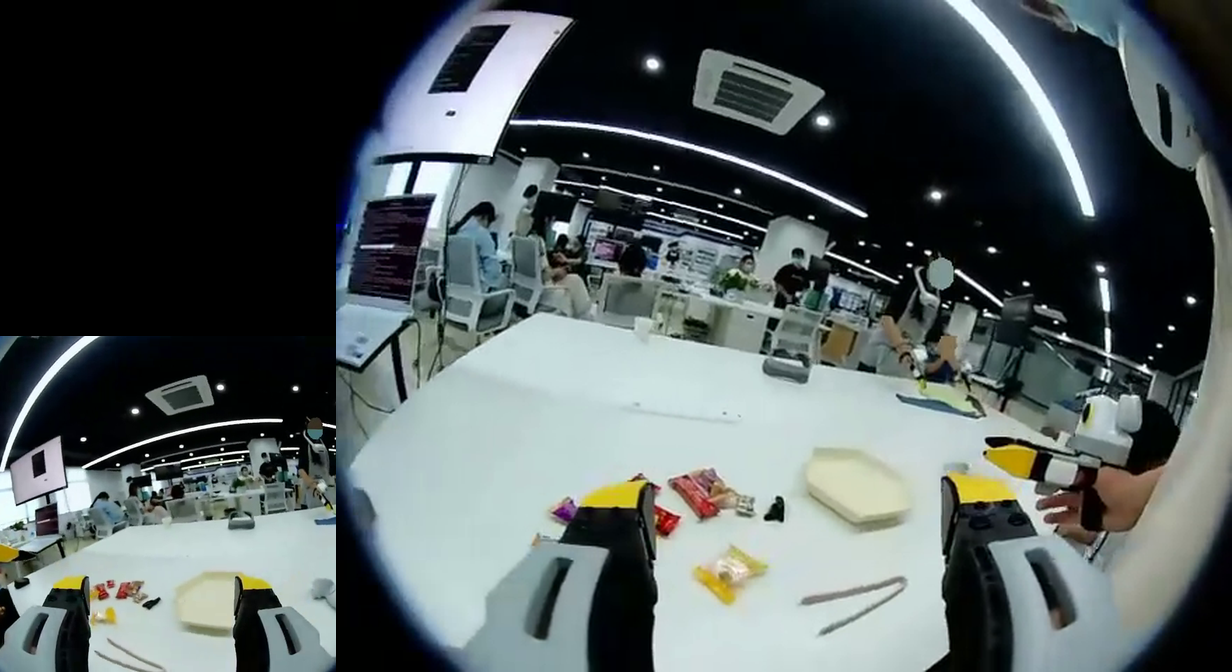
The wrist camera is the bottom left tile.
The estimated depth of the yellow packet near (104, 616) from the camera is 0.8 ft.
Looking through the camera, the white table near (202, 546) is about 2.2 ft away.
The red packet near (125, 589) appears at a camera distance of 1.3 ft.
Of the surface at (258, 498) and the surface at (104, 554), the one in front from the camera's view is the surface at (104, 554).
The depth at the surface at (210, 446) is 17.0 ft.
The yellow packet near (104, 616) and the surface at (118, 488) sit about 20.9 ft from each other.
